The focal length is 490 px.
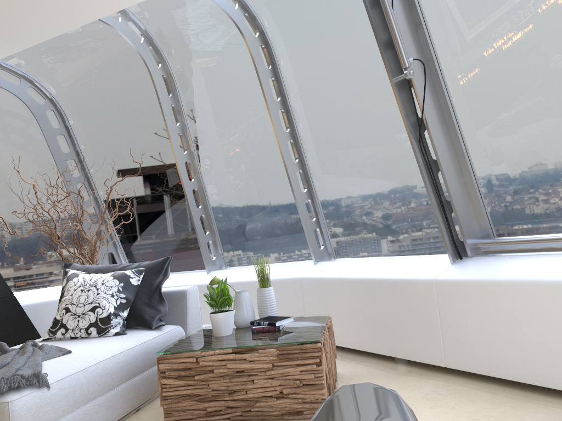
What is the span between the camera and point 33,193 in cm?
538

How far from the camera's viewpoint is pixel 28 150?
5396 millimetres

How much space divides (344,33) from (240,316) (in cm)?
226

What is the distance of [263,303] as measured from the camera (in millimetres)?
3355

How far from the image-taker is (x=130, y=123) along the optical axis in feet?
17.6

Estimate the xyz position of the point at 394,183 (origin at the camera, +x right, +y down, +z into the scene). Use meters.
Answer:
(0.91, -0.21, 3.89)

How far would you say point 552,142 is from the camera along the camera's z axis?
2814 millimetres

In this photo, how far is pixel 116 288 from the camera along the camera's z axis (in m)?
3.58

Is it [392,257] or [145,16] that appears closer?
[392,257]

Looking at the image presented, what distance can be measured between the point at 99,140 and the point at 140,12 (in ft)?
5.57

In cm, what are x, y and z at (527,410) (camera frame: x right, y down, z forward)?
(124, 101, 245)

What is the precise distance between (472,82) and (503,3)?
486 mm

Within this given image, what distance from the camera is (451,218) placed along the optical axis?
332 centimetres

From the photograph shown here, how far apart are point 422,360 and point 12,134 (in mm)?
4742

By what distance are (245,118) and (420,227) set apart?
2050mm

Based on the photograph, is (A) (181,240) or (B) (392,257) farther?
(A) (181,240)

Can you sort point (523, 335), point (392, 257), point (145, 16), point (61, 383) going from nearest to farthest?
point (61, 383)
point (523, 335)
point (392, 257)
point (145, 16)

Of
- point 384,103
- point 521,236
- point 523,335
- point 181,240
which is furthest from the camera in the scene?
point 181,240

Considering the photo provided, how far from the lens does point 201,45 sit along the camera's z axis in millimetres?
4699

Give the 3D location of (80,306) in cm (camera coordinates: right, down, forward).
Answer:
(-143, 68, 347)

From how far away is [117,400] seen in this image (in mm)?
2891

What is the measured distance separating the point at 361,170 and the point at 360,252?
2.73 feet
